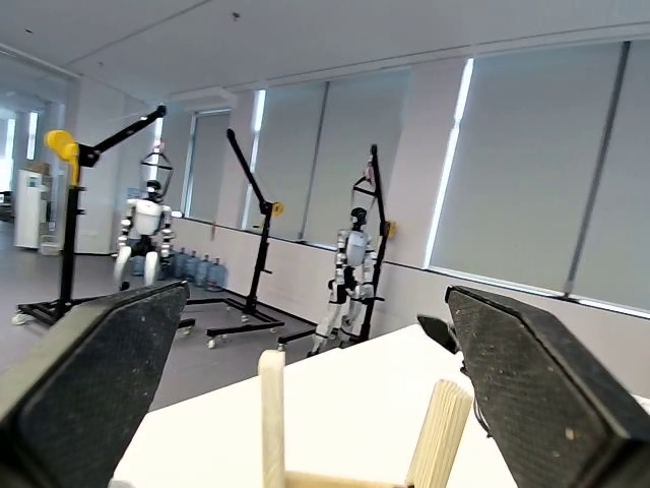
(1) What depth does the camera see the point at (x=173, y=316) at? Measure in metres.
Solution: 0.089
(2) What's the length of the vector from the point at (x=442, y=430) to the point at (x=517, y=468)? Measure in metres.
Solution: 0.161
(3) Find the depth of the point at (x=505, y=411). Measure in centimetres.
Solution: 6.8
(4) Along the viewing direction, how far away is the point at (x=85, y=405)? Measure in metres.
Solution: 0.057
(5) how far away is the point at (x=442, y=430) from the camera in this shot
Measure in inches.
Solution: 8.0
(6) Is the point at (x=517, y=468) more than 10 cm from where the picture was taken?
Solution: Nope
